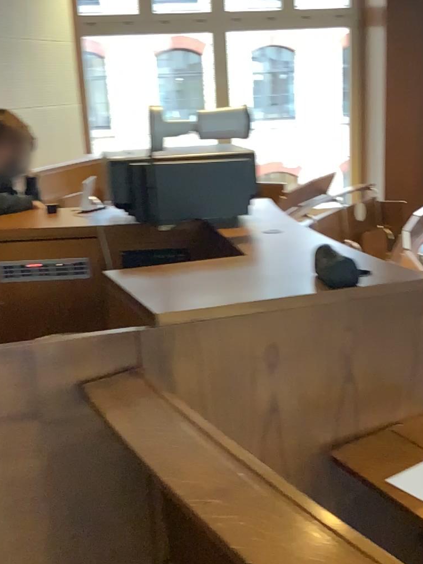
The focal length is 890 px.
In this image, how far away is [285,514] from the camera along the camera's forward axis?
1.24 metres

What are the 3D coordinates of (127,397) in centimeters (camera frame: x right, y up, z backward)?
(-17, -23, -175)

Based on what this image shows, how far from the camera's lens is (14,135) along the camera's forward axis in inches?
157

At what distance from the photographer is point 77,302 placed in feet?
11.0

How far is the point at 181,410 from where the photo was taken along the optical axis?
5.51 feet

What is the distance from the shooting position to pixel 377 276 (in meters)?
2.19

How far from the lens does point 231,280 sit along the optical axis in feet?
7.53

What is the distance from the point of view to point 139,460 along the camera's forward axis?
1.50 m

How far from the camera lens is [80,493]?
200 centimetres

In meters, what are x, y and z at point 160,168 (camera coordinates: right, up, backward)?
(-0.18, 0.40, -3.18)

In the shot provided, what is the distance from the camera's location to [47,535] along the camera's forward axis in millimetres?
1993

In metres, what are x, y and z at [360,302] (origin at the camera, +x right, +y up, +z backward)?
(0.36, -0.05, -2.13)
